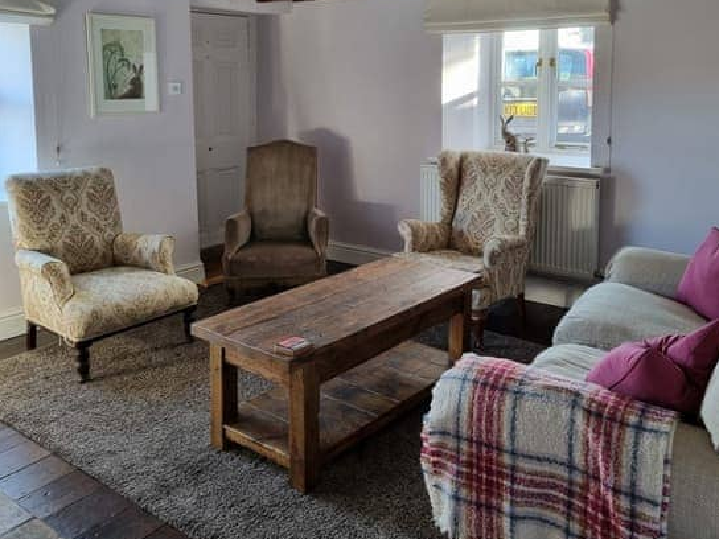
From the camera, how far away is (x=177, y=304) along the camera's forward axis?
391cm

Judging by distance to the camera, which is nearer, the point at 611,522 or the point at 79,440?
the point at 611,522

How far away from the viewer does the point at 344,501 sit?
2.61m

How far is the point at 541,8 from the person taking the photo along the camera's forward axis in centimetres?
438

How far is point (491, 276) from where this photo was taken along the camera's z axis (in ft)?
13.3

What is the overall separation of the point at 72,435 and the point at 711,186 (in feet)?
11.3

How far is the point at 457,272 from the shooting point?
11.7ft

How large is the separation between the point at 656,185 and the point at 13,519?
3.59m

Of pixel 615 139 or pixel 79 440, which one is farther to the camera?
pixel 615 139

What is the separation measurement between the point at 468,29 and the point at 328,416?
288 cm

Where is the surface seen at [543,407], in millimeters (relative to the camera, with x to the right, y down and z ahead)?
(459, 344, 1862)

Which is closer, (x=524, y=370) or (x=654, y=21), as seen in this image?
(x=524, y=370)

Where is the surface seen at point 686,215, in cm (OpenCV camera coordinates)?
(185, -30, 420)

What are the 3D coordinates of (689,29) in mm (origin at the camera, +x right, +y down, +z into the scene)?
(1776, -1292, 3993)

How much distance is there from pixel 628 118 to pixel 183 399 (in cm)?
291

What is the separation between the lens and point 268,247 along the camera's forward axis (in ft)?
15.6

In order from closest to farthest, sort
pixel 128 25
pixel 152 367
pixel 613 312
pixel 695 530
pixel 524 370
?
pixel 695 530 → pixel 524 370 → pixel 613 312 → pixel 152 367 → pixel 128 25

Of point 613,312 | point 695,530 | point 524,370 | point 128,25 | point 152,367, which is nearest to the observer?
point 695,530

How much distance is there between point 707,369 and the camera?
1.90 meters

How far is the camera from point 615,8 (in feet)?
13.8

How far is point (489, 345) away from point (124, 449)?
2013 millimetres

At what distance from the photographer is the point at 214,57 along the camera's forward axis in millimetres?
5816

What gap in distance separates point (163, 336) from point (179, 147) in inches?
57.2
